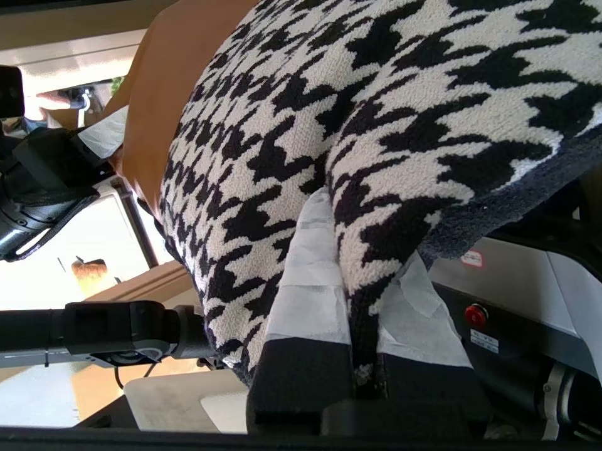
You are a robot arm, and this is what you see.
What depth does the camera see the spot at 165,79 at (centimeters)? The camera is 28.7 cm from the spot at 165,79.
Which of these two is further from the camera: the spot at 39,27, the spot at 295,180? I'd go with the spot at 39,27.
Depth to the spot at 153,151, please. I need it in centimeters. It's 27.3 cm away.
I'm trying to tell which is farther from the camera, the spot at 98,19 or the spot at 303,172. The spot at 98,19.
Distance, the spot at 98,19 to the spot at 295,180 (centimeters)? 68.0 cm
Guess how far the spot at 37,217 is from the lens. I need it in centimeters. Approximately 37.5 cm.
